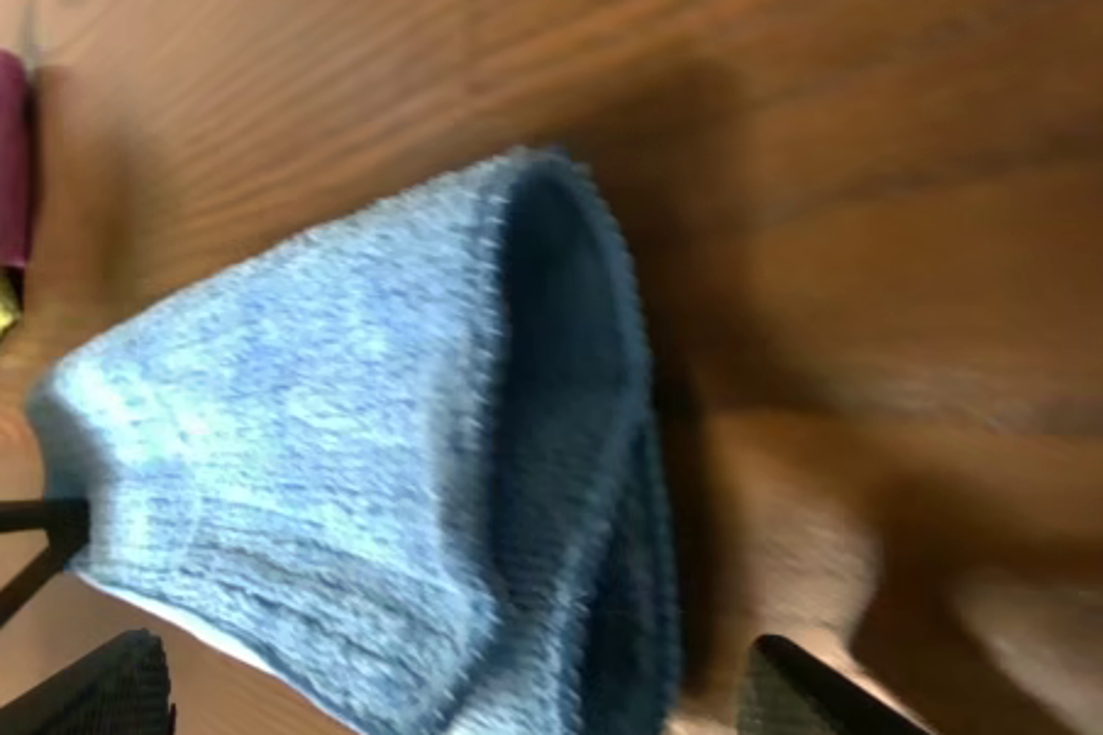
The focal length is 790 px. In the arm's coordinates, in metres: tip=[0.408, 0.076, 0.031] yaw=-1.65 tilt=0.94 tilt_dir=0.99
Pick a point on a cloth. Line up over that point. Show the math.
Cloth: at (347, 438)
Spot straight below the gripper: (542, 662)
Error right in the picture ≈ -0.049 m
Error up in the picture ≈ 0.027 m
Picture right, in the arm's axes = (cos(yaw), sin(yaw)) = (cos(-1.65), sin(-1.65)) = (-0.079, -0.997)
Picture up, in the arm's axes = (-sin(yaw), cos(yaw)) = (0.997, -0.079)
Move = error right × picture right + error up × picture up = -0.049 × (-0.079, -0.997) + 0.027 × (0.997, -0.079) = (0.031, 0.047) m
Target = tip + move = (0.408, 0.076) + (0.031, 0.047) = (0.439, 0.123) m
Distance to move = √(0.031² + 0.047²) = 0.056 m
Already lined up (within 0.02 m)? 0.056 ≥ 0.02, so no
